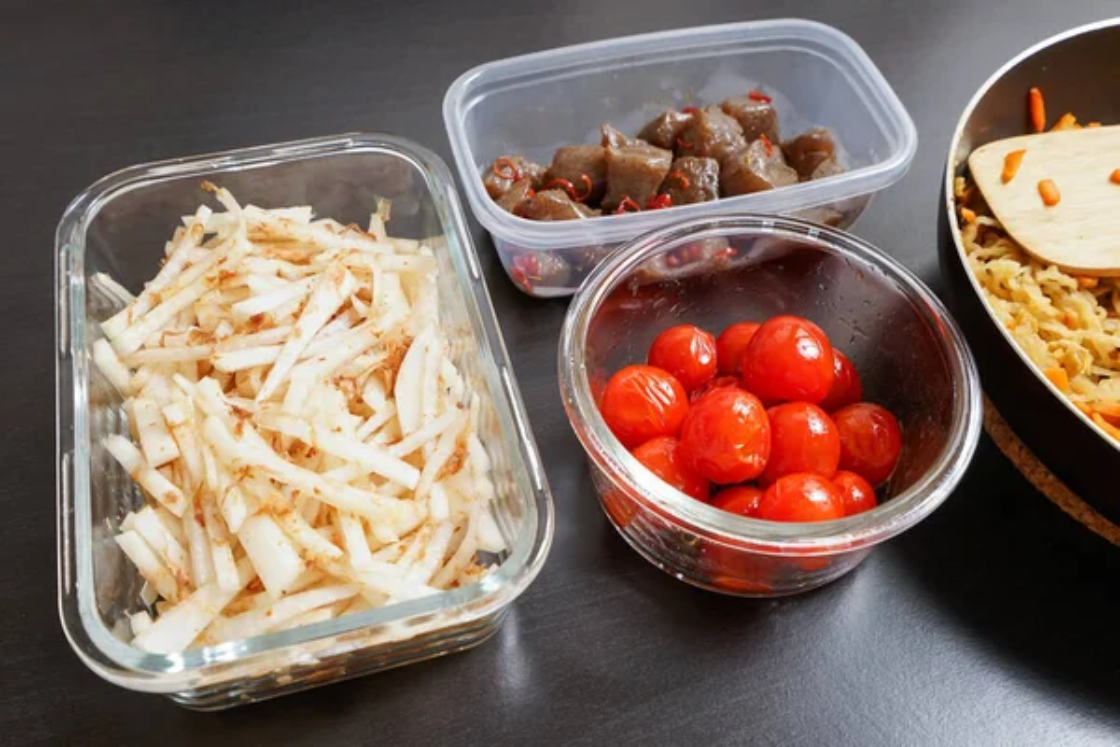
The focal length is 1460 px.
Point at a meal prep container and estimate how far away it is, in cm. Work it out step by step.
Position in the image: (96, 415)
Edge pixels: (269, 146), (275, 695)
Size in pixels = sqrt((275 - 269)^2 + (695 - 146)^2) = 549 px
Real size ≈ 16.7 cm
Distance = focal length * real size / size in pixels = 1460 * 16.7 / 549 = 44.4 cm
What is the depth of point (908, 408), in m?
0.483
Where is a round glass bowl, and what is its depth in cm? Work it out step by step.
Position in the image: (762, 290)
Edge pixels: (560, 338), (979, 436)
Size in pixels = sqrt((979 - 560)^2 + (436 - 338)^2) = 430 px
Real size ≈ 14.2 cm
Distance = focal length * real size / size in pixels = 1460 * 14.2 / 430 = 48.2 cm
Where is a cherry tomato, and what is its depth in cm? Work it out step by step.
Position in the image: (727, 436)
Edge pixels: (725, 484), (727, 389)
Size in pixels = sqrt((727 - 725)^2 + (484 - 389)^2) = 95 px
Real size ≈ 2.9 cm
Distance = focal length * real size / size in pixels = 1460 * 2.9 / 95 = 44.6 cm
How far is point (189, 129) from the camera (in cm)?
59.7
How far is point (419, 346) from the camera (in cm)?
46.4
